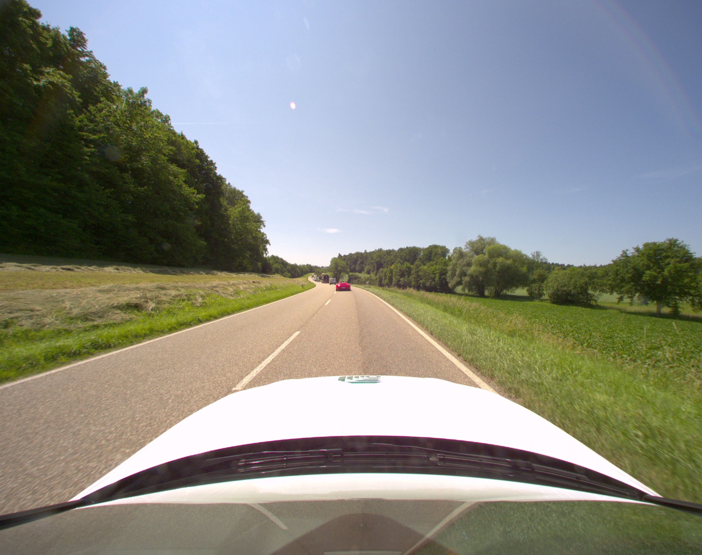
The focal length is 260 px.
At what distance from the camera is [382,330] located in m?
7.56

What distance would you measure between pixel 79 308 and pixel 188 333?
409 cm

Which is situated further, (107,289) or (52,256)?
(52,256)

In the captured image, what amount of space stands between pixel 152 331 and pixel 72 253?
1935 cm

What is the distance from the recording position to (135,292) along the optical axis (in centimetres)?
1134

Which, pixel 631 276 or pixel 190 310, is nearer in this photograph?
pixel 190 310

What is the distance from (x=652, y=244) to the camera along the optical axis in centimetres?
5420

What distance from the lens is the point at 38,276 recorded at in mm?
10130

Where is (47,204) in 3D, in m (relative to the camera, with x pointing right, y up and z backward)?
(-20.91, 4.78, -17.81)

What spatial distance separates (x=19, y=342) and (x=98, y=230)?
21675mm

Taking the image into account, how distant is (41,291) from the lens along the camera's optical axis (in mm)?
8422

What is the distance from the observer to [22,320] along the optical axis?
22.4ft

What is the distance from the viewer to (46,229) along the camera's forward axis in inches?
679

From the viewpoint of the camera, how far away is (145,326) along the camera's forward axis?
25.8 feet

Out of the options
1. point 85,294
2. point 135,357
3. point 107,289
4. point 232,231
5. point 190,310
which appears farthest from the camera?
point 232,231

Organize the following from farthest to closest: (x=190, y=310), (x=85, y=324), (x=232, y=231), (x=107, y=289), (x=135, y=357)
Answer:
(x=232, y=231)
(x=190, y=310)
(x=107, y=289)
(x=85, y=324)
(x=135, y=357)

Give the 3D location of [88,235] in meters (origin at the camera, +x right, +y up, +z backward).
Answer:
(-22.04, 3.30, -21.67)

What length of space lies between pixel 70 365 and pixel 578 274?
94040 mm

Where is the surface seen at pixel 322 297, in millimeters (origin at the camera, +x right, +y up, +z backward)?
(-2685, -1737, -21023)

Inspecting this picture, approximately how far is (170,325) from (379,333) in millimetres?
6741

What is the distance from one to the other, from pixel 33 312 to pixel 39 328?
862 mm

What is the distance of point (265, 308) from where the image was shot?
14.0m

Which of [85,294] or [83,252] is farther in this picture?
[83,252]
